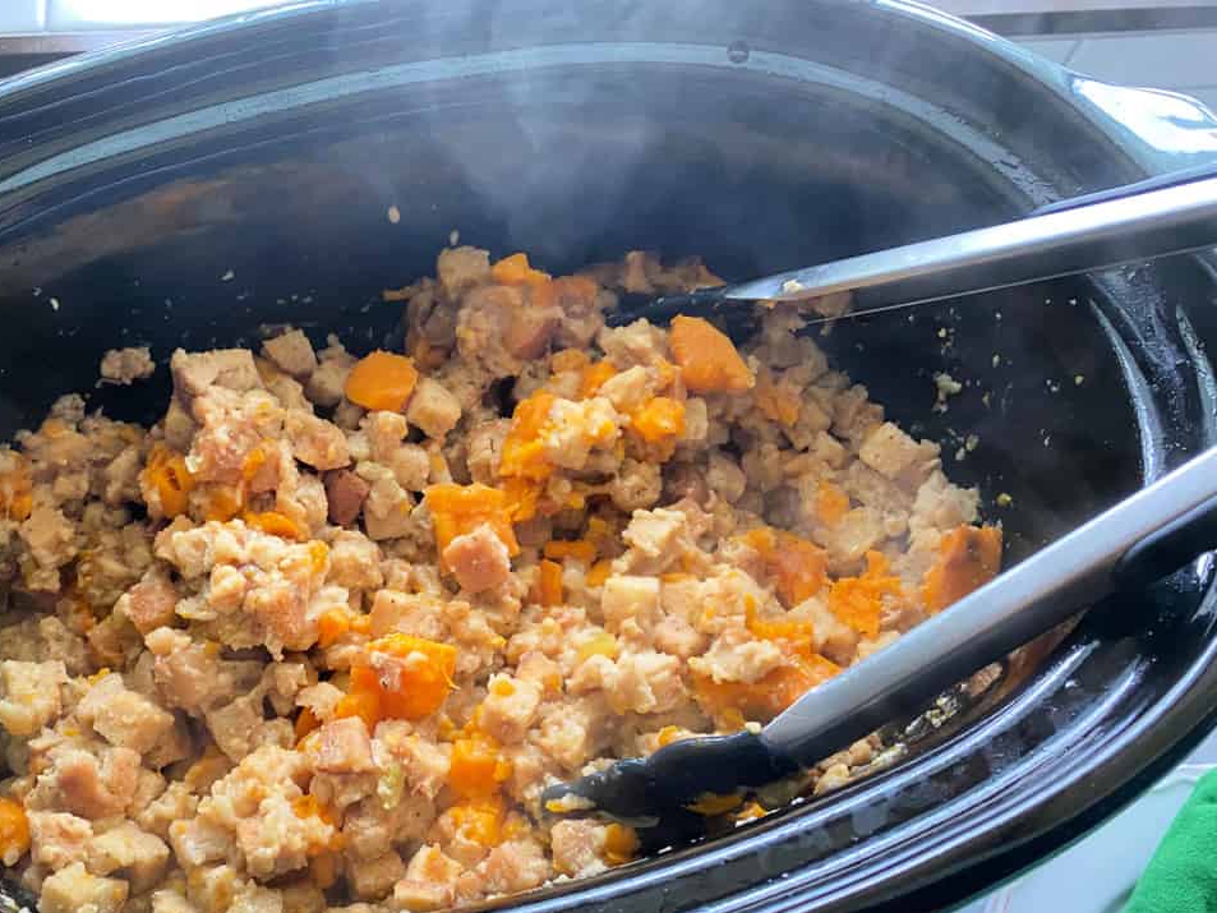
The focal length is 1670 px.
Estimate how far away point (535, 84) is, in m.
0.379
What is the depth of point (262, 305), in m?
0.409
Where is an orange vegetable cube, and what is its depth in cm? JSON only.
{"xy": [399, 679], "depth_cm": 36.0}
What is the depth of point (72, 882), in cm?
33.9
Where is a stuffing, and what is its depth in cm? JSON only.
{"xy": [419, 599], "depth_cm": 38.1}
